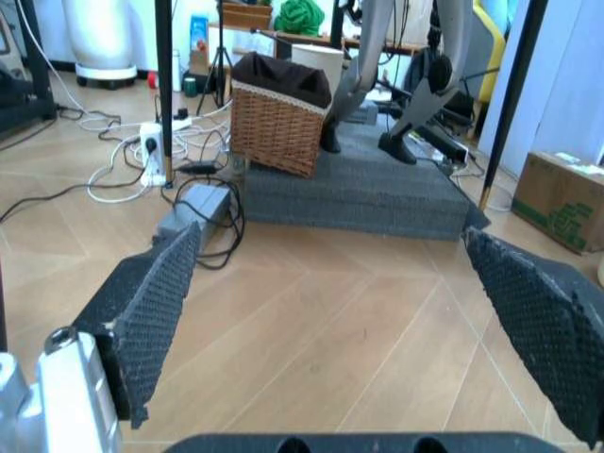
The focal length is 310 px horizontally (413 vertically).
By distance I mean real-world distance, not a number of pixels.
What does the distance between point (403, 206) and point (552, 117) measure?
1.021 m

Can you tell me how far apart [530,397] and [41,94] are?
7.072 ft

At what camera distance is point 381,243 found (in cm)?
102.4

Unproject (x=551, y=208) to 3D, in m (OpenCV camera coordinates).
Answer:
(0.980, -0.060, 1.174)

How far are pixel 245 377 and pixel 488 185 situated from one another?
3.602 ft

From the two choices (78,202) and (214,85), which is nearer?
(78,202)

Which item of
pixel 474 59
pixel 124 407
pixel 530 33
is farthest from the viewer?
pixel 474 59

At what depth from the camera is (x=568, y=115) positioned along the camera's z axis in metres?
1.375

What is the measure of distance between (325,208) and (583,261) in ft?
3.001

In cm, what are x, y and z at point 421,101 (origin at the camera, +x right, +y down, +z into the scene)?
(46.9, -36.6, 116.8)

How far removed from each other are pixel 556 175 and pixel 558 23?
0.668 meters

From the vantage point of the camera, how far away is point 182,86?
236.8cm

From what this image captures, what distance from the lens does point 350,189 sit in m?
1.015

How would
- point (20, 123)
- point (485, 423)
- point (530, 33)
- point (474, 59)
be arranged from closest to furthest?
point (485, 423)
point (530, 33)
point (20, 123)
point (474, 59)

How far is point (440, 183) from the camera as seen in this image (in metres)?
1.135

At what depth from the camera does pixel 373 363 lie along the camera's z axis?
66.2 centimetres

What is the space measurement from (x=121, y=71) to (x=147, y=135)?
1.435m

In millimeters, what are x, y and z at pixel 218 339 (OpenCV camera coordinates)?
(-177, 182, 671)

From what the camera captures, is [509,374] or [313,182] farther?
[313,182]

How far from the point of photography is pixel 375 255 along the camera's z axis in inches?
37.90

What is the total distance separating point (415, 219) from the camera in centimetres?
104.8

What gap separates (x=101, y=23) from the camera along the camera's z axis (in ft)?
6.667

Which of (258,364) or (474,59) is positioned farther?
(474,59)
